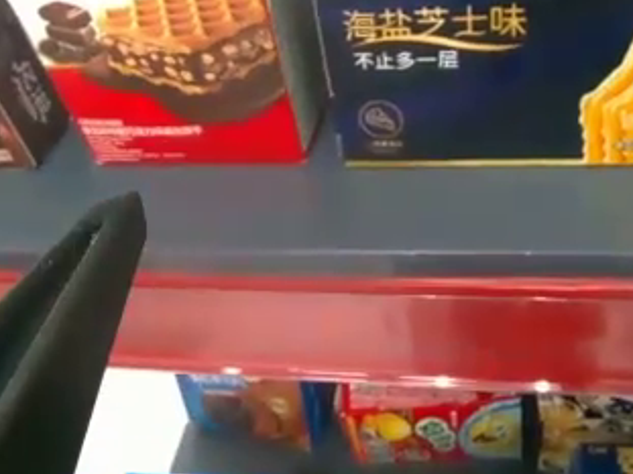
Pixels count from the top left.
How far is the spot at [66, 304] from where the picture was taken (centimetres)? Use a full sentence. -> The camera sees the spot at [66, 304] at a depth of 9.7 cm.
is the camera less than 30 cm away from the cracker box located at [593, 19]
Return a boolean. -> True
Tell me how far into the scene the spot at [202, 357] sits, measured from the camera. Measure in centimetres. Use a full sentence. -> The spot at [202, 357] is at a depth of 24.9 cm.
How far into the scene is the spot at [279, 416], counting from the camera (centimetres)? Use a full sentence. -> The range from the camera to the spot at [279, 416] is 59.0 cm.
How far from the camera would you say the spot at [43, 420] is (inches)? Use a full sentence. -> The spot at [43, 420] appears at a camera distance of 3.4 in.
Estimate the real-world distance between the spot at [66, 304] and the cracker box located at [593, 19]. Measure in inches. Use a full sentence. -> distance from the spot at [66, 304] to the cracker box located at [593, 19] is roughly 6.9 in
